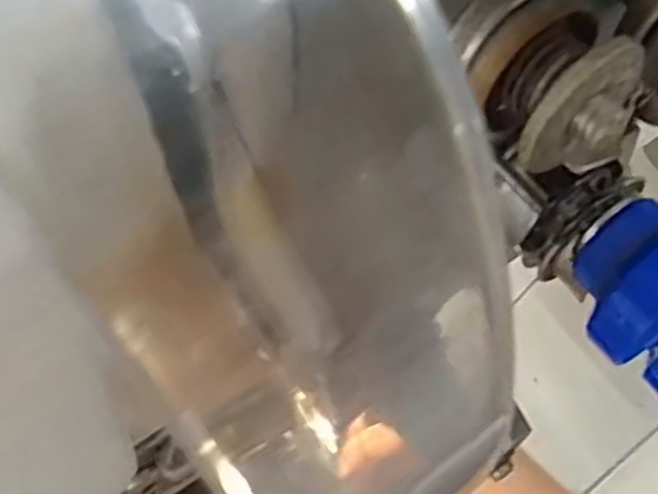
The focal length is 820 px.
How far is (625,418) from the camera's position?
449 mm

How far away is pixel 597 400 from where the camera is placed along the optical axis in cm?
45.5

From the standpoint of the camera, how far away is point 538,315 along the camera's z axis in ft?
1.549

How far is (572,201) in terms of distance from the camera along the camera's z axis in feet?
0.356

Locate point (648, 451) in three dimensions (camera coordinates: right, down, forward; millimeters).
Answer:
(180, 114, 447)

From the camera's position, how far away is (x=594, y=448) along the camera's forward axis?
0.449m

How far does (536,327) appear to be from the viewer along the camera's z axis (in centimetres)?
47.1

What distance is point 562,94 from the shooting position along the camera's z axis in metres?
0.079

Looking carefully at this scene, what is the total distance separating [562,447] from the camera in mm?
455

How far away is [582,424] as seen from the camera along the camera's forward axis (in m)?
0.454
